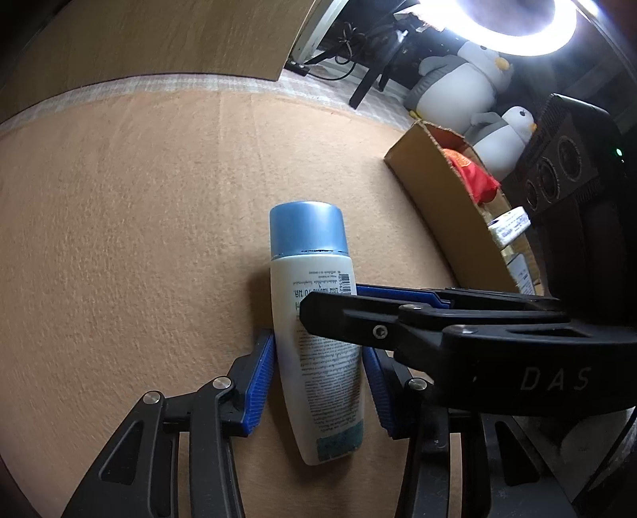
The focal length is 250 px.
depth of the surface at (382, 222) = 0.211 m
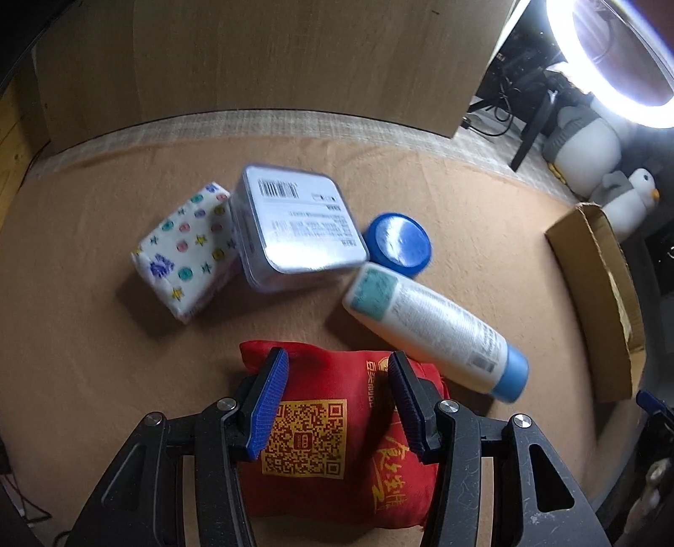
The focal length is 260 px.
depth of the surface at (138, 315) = 0.131 m
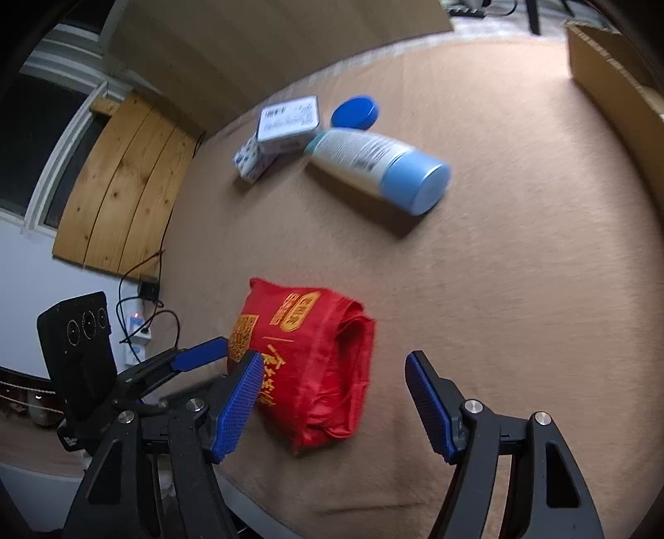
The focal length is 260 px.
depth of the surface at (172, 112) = 0.430 m
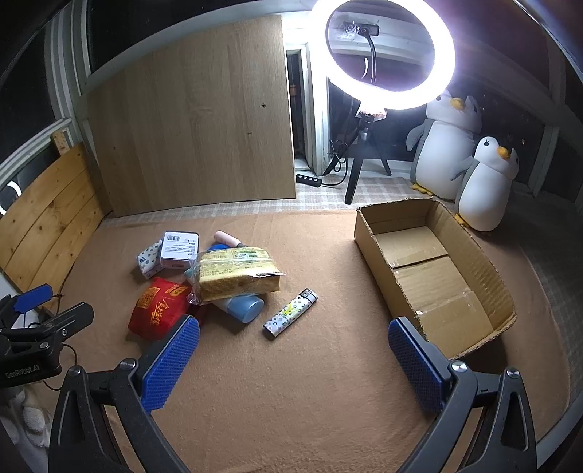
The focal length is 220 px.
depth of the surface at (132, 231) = 0.469 m
